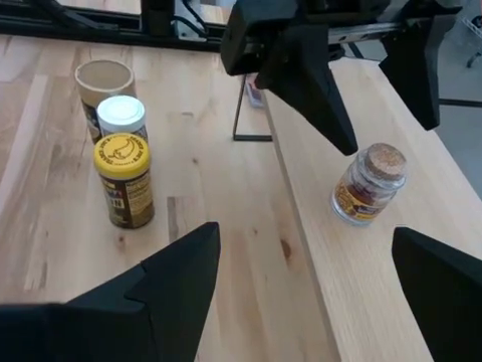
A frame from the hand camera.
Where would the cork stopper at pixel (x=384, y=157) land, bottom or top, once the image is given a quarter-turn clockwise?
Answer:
bottom
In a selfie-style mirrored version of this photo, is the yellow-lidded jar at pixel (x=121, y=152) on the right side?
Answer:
yes
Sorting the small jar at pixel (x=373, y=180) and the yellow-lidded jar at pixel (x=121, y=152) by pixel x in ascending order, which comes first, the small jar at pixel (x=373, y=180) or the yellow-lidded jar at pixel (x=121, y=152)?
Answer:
the yellow-lidded jar
